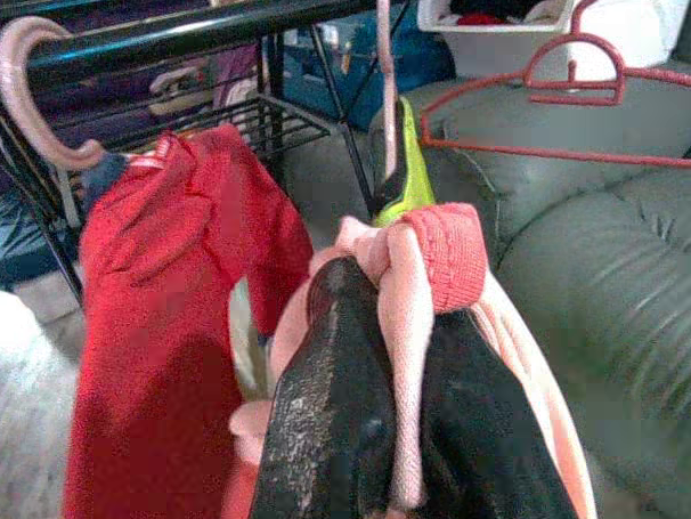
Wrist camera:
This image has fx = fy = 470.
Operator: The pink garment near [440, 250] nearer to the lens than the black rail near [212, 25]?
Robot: Yes
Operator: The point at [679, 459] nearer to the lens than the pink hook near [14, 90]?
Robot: No
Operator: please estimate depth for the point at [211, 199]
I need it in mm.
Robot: That's 335 mm.
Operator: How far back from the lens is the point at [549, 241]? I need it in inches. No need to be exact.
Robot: Approximately 25 in.
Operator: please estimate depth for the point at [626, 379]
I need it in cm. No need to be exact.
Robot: About 56 cm from the camera.
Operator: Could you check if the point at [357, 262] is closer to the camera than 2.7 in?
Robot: No
